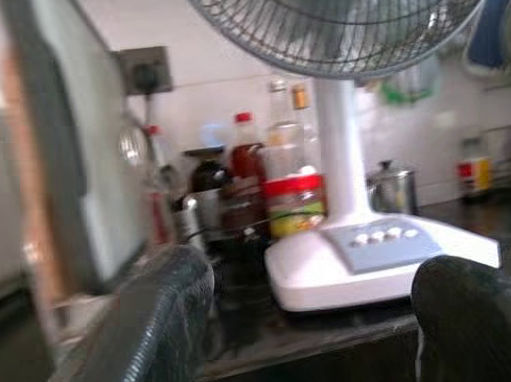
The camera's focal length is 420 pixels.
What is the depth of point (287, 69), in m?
0.436
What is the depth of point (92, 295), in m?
0.321
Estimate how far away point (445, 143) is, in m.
0.952
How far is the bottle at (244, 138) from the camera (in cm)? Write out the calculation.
Real size ~ 12.1 cm
Edge pixels: (243, 113), (248, 177)
Size in pixels = sqrt((248 - 243)**2 + (177 - 113)**2) = 64 px
Depth = focal length * real size / size in pixels = 420 * 12.1 / 64 = 79.4 cm
